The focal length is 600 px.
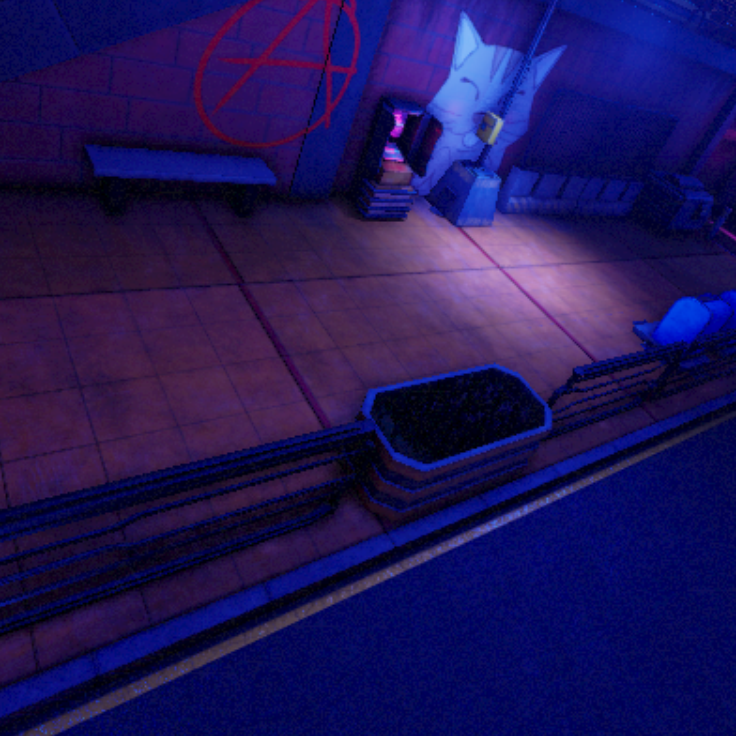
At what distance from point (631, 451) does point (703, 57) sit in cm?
1062

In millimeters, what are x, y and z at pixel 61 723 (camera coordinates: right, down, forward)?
(-1943, 2239, 4373)

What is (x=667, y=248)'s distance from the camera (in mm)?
14719

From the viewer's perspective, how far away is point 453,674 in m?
5.35

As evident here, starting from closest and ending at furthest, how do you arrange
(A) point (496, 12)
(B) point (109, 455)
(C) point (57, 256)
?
(B) point (109, 455) < (C) point (57, 256) < (A) point (496, 12)

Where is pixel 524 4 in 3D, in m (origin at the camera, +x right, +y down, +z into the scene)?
(2.81, -6.53, 9.86)

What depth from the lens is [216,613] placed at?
4.94 m

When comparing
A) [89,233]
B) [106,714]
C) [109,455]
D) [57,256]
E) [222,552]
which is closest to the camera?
[106,714]

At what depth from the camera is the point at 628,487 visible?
305 inches

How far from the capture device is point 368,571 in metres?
5.79

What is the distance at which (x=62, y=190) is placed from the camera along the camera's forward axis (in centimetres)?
824

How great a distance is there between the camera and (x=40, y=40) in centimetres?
685

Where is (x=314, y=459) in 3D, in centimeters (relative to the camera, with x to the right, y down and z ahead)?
(-51, 87, 628)

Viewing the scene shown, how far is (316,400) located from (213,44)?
4996 mm

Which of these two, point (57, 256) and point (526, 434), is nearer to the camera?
point (526, 434)

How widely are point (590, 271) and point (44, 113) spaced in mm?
9835

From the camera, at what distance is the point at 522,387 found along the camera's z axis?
272 inches

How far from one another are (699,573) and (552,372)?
311 centimetres

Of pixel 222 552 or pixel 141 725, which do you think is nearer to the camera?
pixel 141 725

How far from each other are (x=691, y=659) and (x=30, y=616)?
19.3 feet

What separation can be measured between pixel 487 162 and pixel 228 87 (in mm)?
6104

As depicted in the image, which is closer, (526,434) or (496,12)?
(526,434)

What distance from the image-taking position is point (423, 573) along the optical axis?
5.95m
